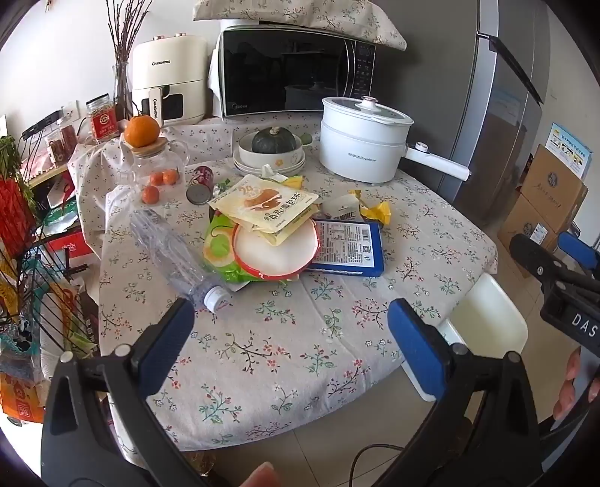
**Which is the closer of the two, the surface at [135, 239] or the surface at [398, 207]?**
The surface at [135, 239].

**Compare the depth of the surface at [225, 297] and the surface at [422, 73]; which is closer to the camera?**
The surface at [225, 297].

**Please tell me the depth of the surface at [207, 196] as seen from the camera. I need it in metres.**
0.441 m.

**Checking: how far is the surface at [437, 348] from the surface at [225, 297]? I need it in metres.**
0.234 m.

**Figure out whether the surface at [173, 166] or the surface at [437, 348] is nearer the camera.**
The surface at [437, 348].

